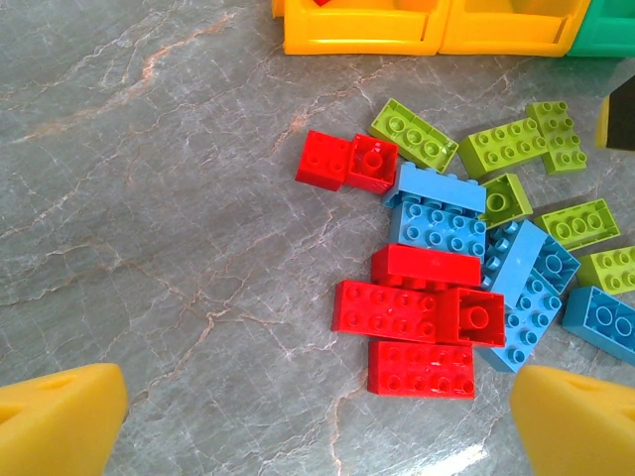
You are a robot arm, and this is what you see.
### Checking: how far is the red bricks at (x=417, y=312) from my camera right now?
0.248 metres

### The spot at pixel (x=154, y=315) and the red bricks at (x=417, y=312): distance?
0.163 metres

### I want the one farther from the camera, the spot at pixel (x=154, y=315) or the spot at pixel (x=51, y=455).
the spot at pixel (x=154, y=315)

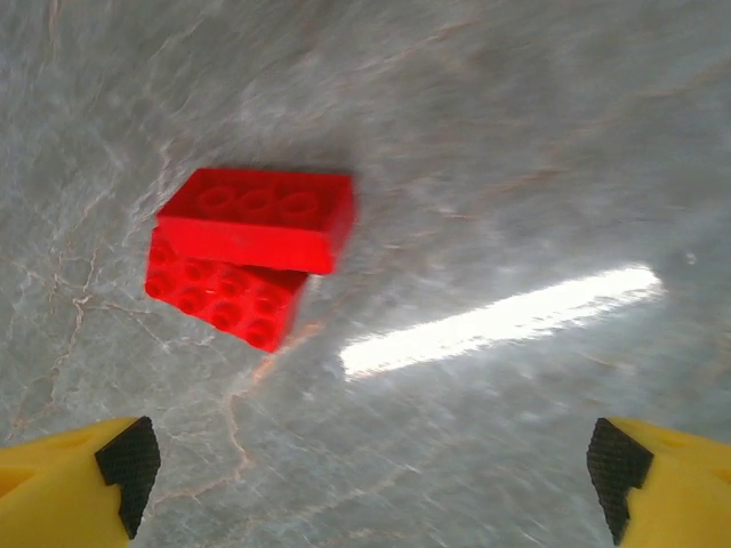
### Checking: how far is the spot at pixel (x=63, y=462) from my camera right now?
0.069 metres

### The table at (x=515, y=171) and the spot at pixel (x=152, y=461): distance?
0.134 metres

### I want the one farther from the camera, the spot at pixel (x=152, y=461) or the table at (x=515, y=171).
the table at (x=515, y=171)

